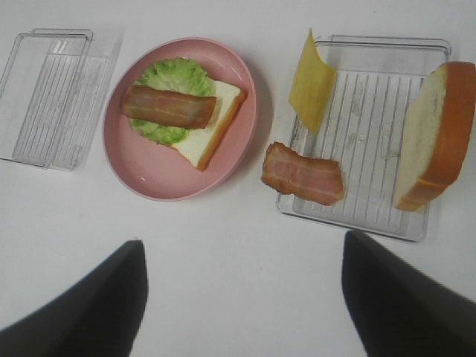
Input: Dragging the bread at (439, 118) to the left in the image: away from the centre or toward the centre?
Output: toward the centre
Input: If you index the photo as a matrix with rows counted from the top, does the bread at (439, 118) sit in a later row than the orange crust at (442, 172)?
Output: no
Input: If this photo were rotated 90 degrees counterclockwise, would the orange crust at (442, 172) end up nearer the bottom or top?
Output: top
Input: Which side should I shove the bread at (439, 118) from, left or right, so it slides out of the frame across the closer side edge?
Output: left
